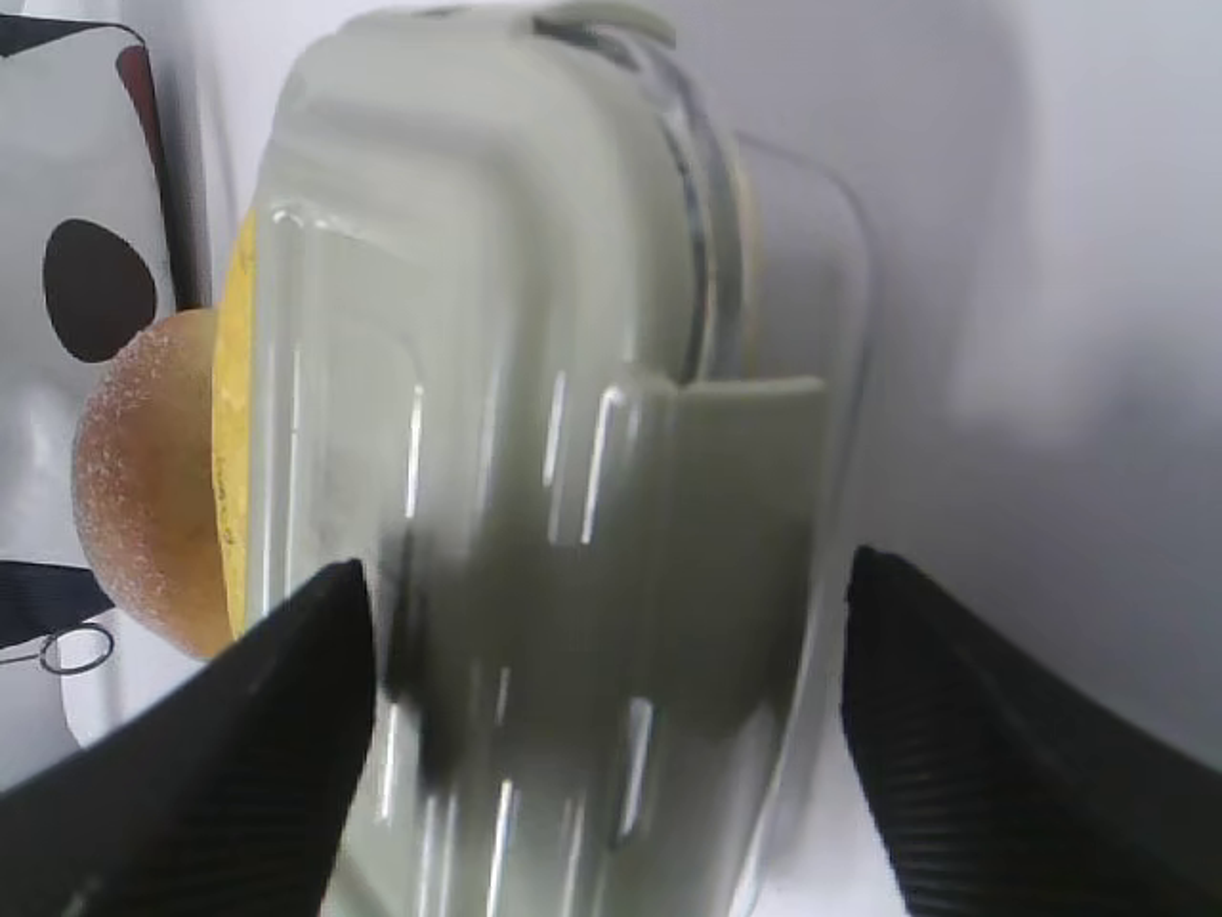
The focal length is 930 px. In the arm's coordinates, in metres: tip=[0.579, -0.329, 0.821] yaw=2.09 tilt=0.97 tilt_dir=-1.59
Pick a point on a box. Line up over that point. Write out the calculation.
Box: at (552, 478)
Where the gripper would land: (606, 620)
Offset right in the image ≈ 0.020 m (as if seen from straight overhead; perspective puts the point's pixel left of the landing spot)
Offset up in the image ≈ 0.019 m
Image right, in the arm's axes = (cos(yaw), sin(yaw)) = (cos(2.09), sin(2.09)) = (-0.496, 0.868)
Image up, in the arm's axes = (-sin(yaw), cos(yaw)) = (-0.868, -0.496)
Move = offset right × image right + offset up × image up = 0.020 × (-0.496, 0.868) + 0.019 × (-0.868, -0.496) = (-0.026, 0.008) m
Target = tip + move = (0.579, -0.329) + (-0.026, 0.008) = (0.553, -0.321) m
Length of the move = √((-0.026)² + 0.008²) = 0.027 m
Lined up to begin with (within 0.02 m)? 0.027 ≥ 0.02, so no
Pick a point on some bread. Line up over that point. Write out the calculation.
Bread: at (144, 478)
Where the gripper would land: (606, 620)
Offset right in the image ≈ -0.213 m
Offset up in the image ≈ 0.011 m
Image right, in the arm's axes = (cos(yaw), sin(yaw)) = (cos(2.09), sin(2.09)) = (-0.496, 0.868)
Image up, in the arm's axes = (-sin(yaw), cos(yaw)) = (-0.868, -0.496)
Move = offset right × image right + offset up × image up = -0.213 × (-0.496, 0.868) + 0.011 × (-0.868, -0.496) = (0.096, -0.190) m
Target = tip + move = (0.579, -0.329) + (0.096, -0.190) = (0.675, -0.519) m
Length of the move = √(0.096² + (-0.190)²) = 0.213 m
Lined up to begin with (within 0.02 m)? 0.213 ≥ 0.02, so no
